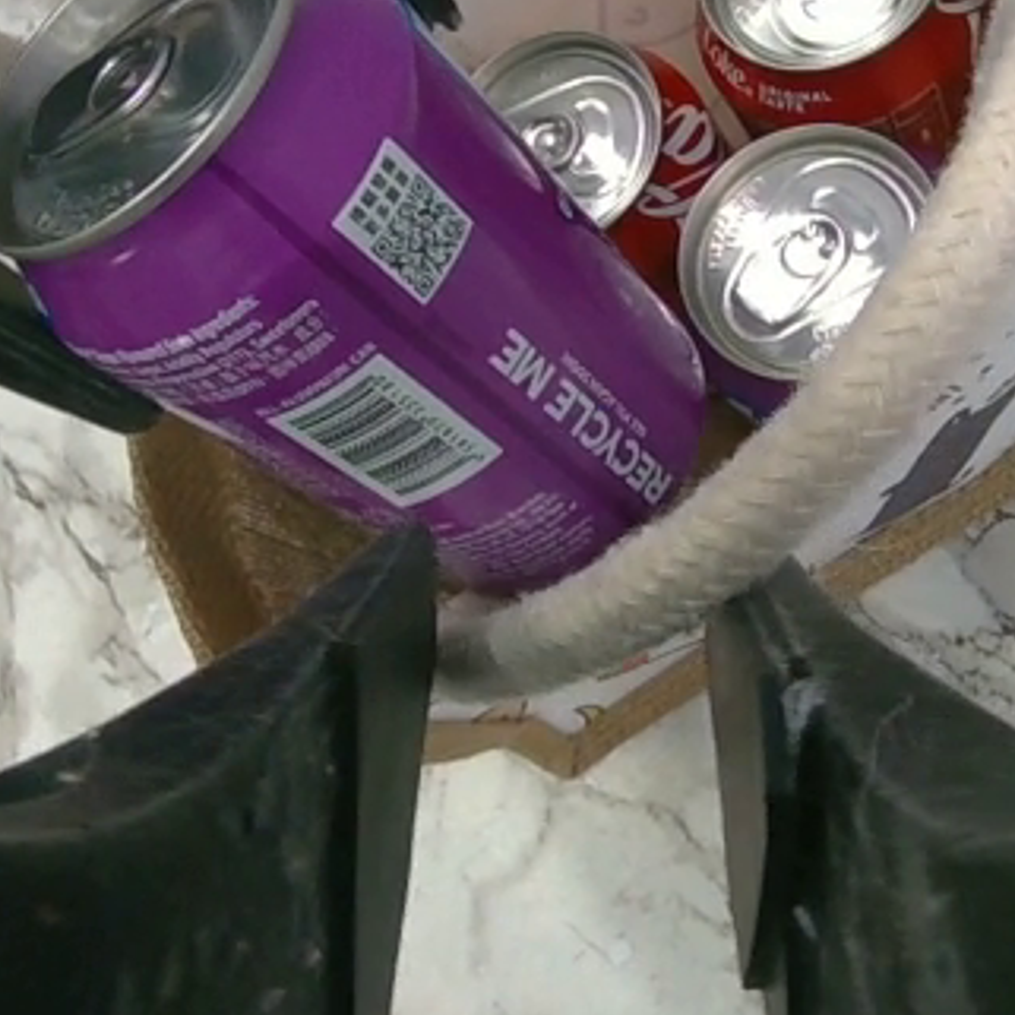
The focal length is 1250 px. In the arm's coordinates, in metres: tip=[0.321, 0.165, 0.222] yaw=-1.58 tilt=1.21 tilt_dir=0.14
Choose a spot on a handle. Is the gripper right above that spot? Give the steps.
Handle: at (909, 308)
Where the gripper would land: (863, 673)
Gap right in the picture ~ 0.045 m
Gap up in the picture ~ 0.010 m
Picture right, in the arm's axes = (cos(yaw), sin(yaw)) = (cos(-1.58), sin(-1.58)) = (-0.009, -1.000)
Picture up, in the arm's axes = (-sin(yaw), cos(yaw)) = (1.000, -0.009)
Move = gap right * picture right + gap up * picture up = 0.045 * (-0.009, -1.000) + 0.010 * (1.000, -0.009) = (0.010, -0.045) m
New position = tip + move = (0.321, 0.165) + (0.010, -0.045) = (0.331, 0.120) m
Length of the move = sqrt(0.010**2 + (-0.045)**2) = 0.046 m
Lined up (within 0.02 m)? 0.046 >= 0.02, so no
